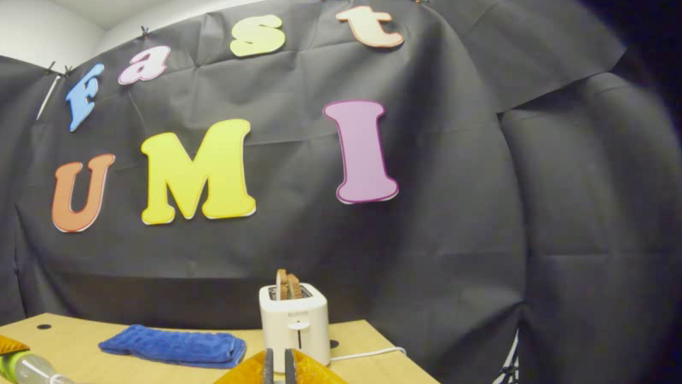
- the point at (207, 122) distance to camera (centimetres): 70.1
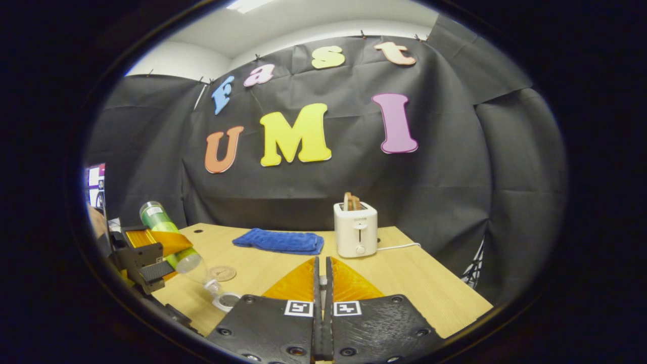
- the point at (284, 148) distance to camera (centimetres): 69.1
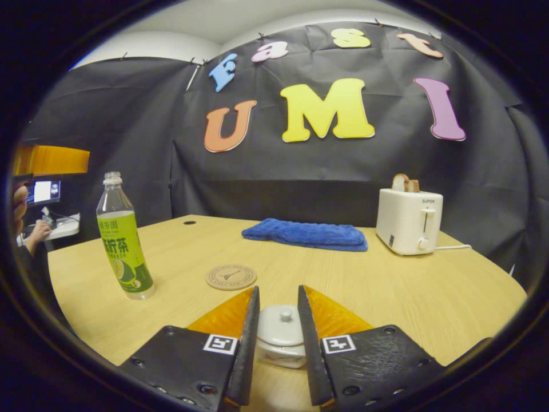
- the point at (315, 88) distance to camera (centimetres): 58.1
